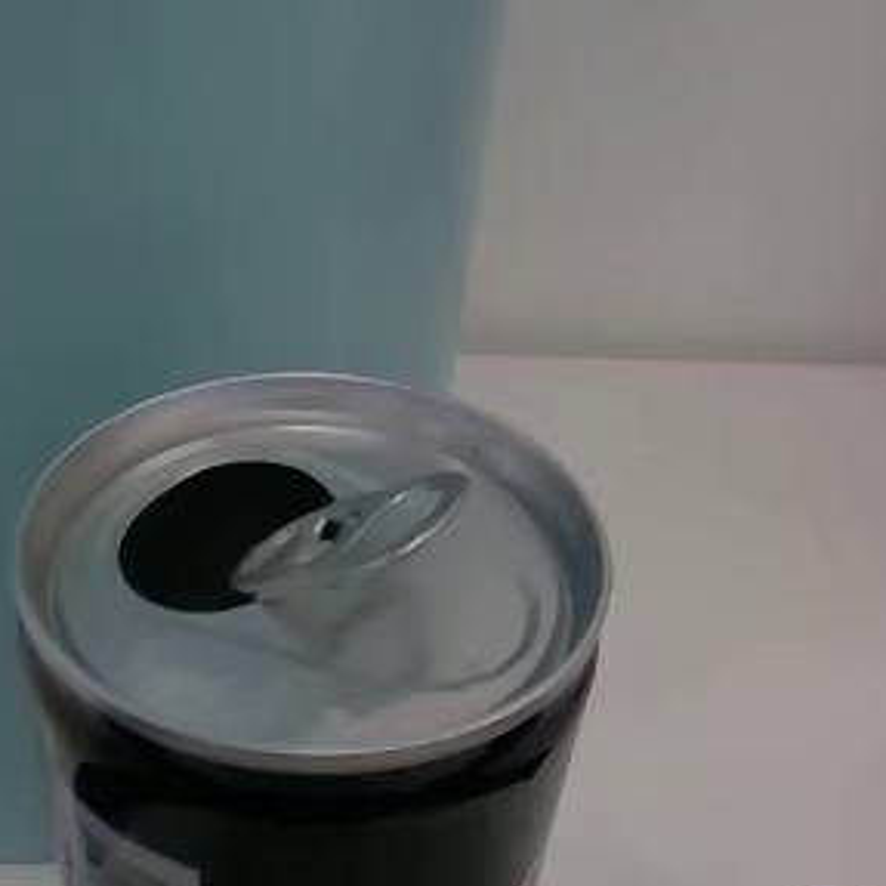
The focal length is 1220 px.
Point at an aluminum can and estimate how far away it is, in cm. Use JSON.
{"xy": [316, 807], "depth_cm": 9.4}
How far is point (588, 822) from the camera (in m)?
0.216
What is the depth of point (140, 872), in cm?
10.4
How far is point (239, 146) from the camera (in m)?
0.134
